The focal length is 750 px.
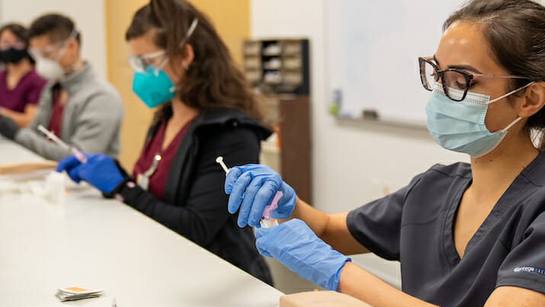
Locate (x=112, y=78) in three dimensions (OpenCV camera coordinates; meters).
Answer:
(-1.43, -0.67, 6.88)

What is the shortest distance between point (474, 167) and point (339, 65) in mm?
3178

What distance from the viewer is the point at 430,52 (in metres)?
3.69

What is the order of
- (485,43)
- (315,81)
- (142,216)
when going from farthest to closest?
(315,81) > (142,216) > (485,43)

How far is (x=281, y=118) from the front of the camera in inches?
190

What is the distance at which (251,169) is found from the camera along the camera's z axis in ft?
5.15

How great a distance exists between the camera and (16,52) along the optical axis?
16.6 ft

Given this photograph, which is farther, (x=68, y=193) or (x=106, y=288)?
(x=68, y=193)

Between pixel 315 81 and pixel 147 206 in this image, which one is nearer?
pixel 147 206

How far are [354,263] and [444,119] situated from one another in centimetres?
35

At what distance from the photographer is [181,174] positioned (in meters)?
2.33

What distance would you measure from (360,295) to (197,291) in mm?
386

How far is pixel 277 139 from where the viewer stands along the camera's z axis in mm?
4948

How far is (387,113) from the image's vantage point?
13.5 ft

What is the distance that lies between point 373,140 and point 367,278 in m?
3.09

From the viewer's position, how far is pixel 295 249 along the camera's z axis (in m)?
1.32

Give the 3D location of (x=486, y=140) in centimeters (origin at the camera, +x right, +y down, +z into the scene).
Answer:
(40, -2, 137)

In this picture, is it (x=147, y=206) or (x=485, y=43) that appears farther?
(x=147, y=206)

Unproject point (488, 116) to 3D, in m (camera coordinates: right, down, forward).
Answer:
(0.40, -0.07, 1.37)

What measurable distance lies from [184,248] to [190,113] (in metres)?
0.77

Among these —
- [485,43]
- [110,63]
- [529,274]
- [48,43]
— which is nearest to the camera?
[529,274]

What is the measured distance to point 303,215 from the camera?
5.52 ft

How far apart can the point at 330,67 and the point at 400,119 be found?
0.86 metres
